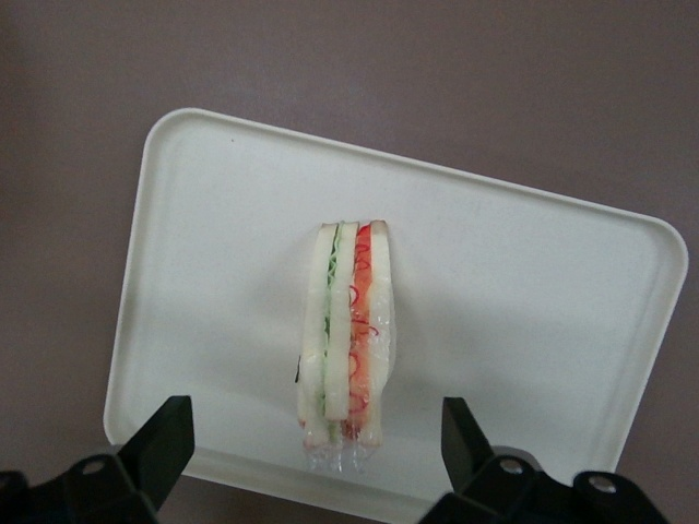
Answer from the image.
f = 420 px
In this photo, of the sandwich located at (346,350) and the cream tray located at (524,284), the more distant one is the cream tray.
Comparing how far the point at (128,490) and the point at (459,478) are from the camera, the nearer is the point at (128,490).
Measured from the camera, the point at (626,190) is 28.6 cm away.
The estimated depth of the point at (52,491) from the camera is 10.2 cm.
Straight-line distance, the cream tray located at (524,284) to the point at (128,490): 26.8 cm.
